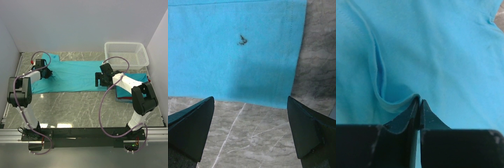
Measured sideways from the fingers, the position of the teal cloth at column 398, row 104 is 2.6 centimetres to the left.
